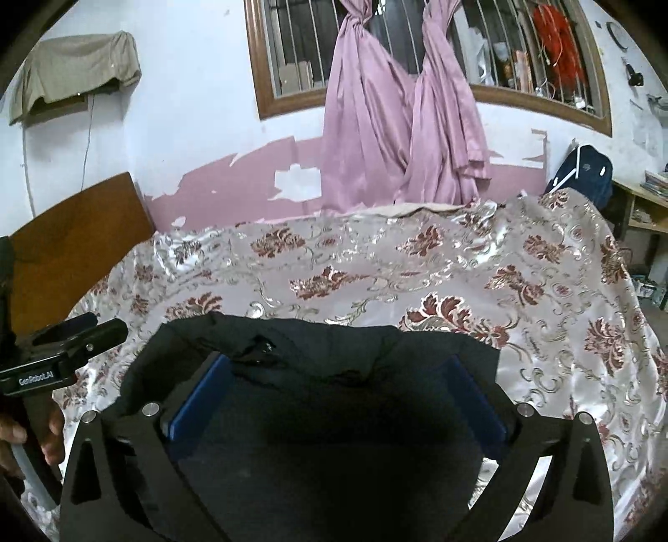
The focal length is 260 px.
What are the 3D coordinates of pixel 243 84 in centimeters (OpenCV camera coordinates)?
(-40.6, -87.6, 81.8)

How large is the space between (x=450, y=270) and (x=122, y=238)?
1484mm

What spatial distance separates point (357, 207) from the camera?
40.15 inches

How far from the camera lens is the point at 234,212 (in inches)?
46.11

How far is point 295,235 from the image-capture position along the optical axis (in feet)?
2.599

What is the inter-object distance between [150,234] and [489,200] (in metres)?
1.733

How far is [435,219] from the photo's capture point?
2.558 feet

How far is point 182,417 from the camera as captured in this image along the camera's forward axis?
0.064 meters

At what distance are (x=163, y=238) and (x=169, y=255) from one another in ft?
0.686

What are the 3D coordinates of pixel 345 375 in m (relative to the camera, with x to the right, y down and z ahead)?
(0.010, 0.096, 0.260)

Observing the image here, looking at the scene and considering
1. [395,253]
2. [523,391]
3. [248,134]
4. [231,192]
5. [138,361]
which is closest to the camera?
[523,391]

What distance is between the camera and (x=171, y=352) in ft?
1.091

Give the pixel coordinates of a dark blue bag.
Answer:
(584,170)

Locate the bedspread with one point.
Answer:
(459, 267)

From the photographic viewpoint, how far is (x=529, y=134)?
71.5 centimetres

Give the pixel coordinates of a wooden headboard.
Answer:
(71, 242)

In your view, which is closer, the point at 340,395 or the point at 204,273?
the point at 340,395

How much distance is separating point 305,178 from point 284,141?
7.43 inches

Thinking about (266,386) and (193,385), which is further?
(266,386)

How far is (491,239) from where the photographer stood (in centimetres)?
64.9
